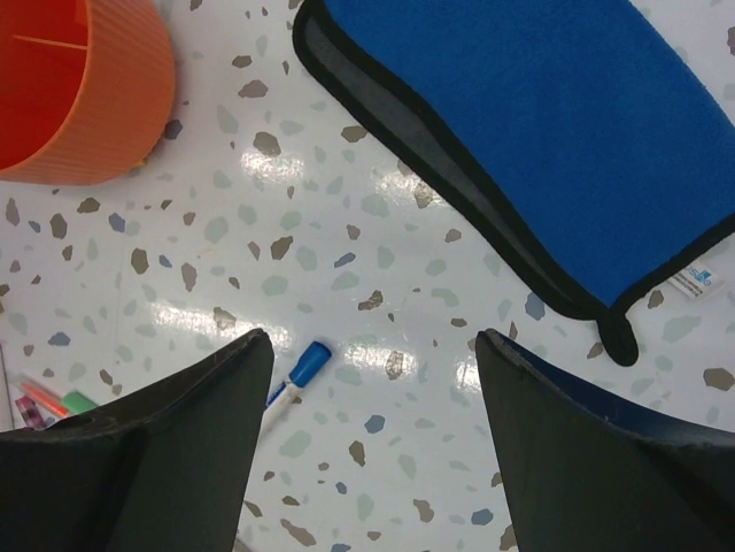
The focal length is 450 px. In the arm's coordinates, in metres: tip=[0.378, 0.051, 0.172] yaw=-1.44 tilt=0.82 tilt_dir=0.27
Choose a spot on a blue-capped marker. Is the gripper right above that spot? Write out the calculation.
Blue-capped marker: pixel (315, 357)
Going straight down, the gripper lands at: (409, 294)
Gap right in the image ~ -0.063 m
Gap up in the image ~ -0.043 m
Image right, in the arm's axes = (cos(yaw), sin(yaw)) = (cos(-1.44), sin(-1.44)) = (0.130, -0.991)
Image up, in the arm's axes = (-sin(yaw), cos(yaw)) = (0.991, 0.130)
Move = gap right * image right + gap up * image up = -0.063 * (0.130, -0.991) + (-0.043) * (0.991, 0.130) = (-0.051, 0.057) m
Target = tip + move = (0.378, 0.051) + (-0.051, 0.057) = (0.327, 0.108) m
Distance to move = sqrt((-0.051)**2 + 0.057**2) = 0.076 m
Lined up (within 0.02 m)? 0.076 >= 0.02, so no
